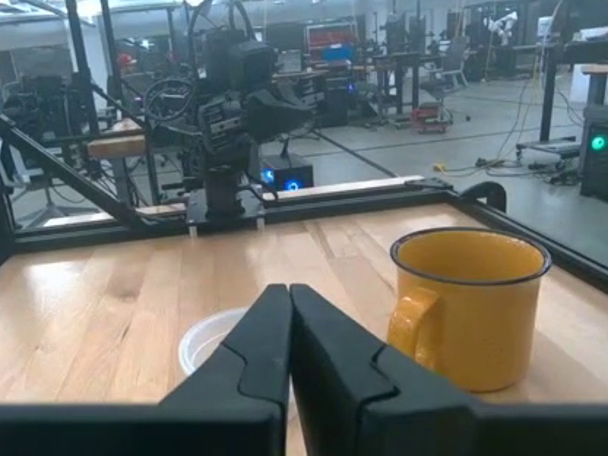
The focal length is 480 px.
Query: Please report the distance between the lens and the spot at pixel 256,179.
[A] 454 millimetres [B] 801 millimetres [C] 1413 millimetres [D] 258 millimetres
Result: [B]
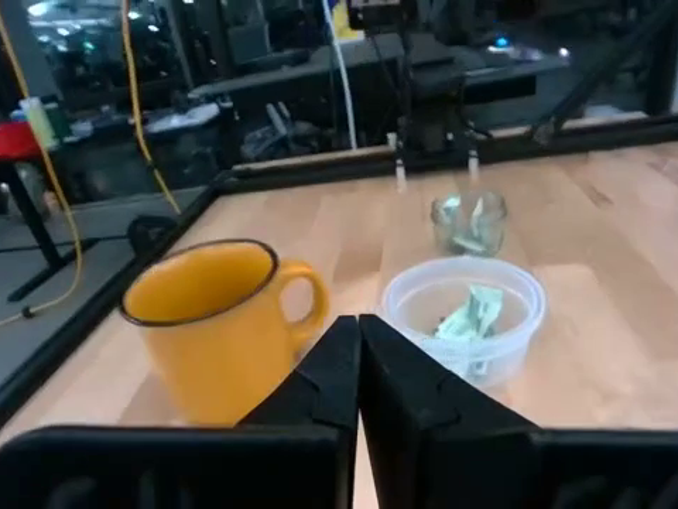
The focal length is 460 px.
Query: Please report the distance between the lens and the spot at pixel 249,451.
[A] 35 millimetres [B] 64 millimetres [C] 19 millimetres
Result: [A]
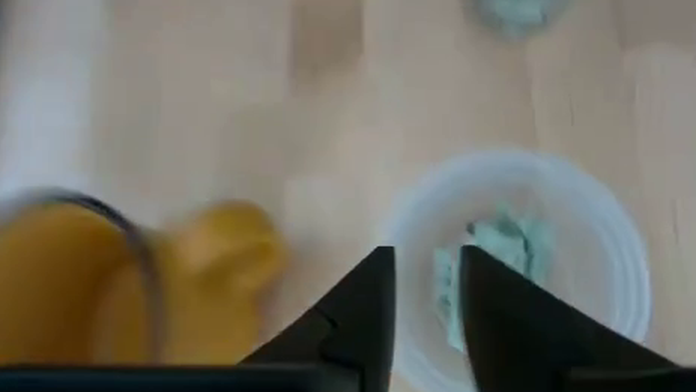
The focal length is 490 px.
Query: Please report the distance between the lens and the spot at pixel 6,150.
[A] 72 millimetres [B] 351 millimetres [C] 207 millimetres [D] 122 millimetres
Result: [B]
